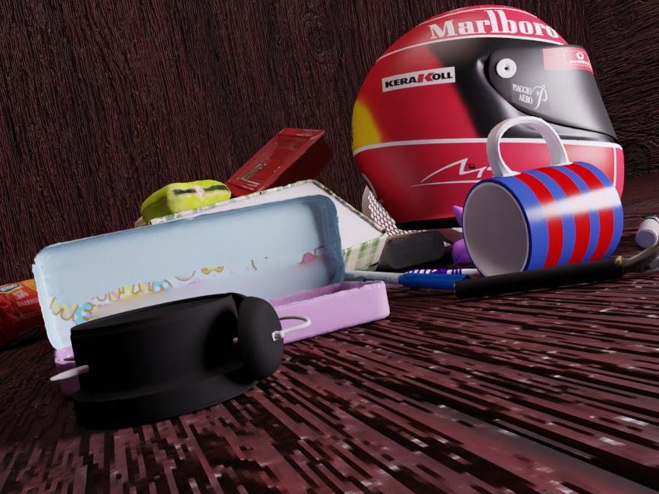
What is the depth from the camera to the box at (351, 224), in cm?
62.2
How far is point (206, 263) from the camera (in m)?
0.406
